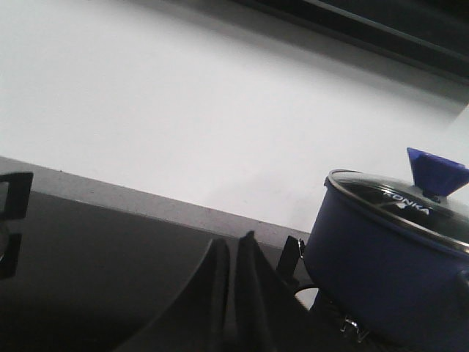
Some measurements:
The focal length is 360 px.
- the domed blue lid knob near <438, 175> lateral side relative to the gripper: right
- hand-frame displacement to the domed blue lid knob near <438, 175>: right by 16.6 cm, down by 4.1 cm, forward by 17.1 cm
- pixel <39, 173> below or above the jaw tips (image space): above
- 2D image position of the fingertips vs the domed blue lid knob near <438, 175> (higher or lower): lower
